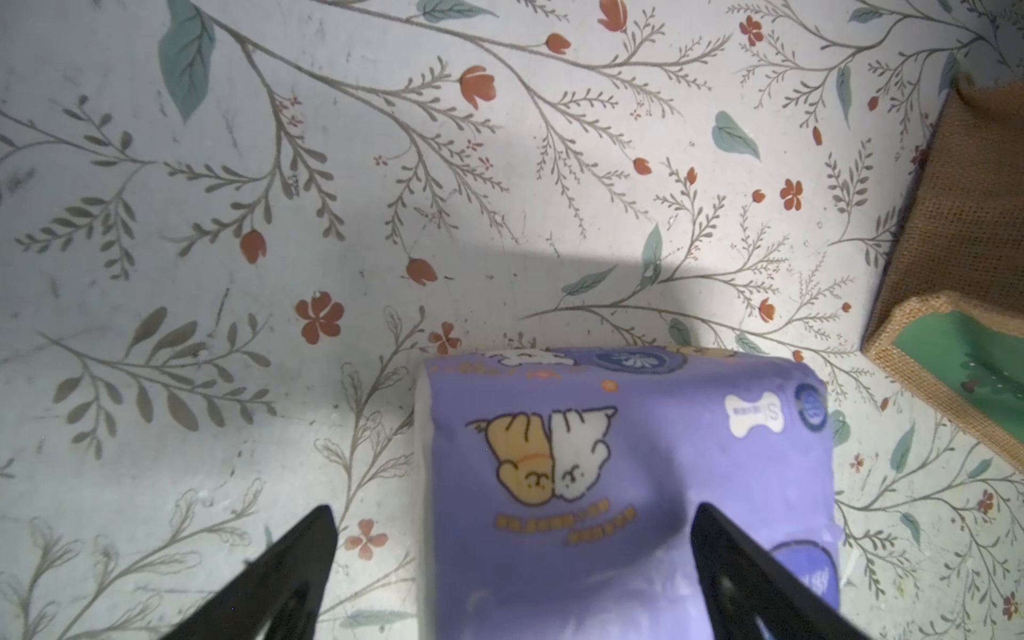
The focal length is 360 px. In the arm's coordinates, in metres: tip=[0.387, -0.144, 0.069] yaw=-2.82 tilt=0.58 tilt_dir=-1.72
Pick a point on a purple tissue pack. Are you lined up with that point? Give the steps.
Purple tissue pack: at (577, 447)
Spot straight below the gripper: (512, 522)
Error right in the picture: about 0.016 m
Error up in the picture: about 0.019 m
Picture right, in the arm's axes = (cos(yaw), sin(yaw)) = (cos(-2.82), sin(-2.82)) = (-0.949, -0.316)
Picture up, in the arm's axes = (-sin(yaw), cos(yaw)) = (0.316, -0.949)
Move = error right * picture right + error up * picture up = 0.016 * (-0.949, -0.316) + 0.019 * (0.316, -0.949) = (-0.009, -0.023) m
Goal = tip + move = (0.387, -0.144) + (-0.009, -0.023) = (0.378, -0.167) m
Distance to move = sqrt((-0.009)^2 + (-0.023)^2) = 0.025 m
Lined up (within 0.02 m)? 0.025 >= 0.02, so no
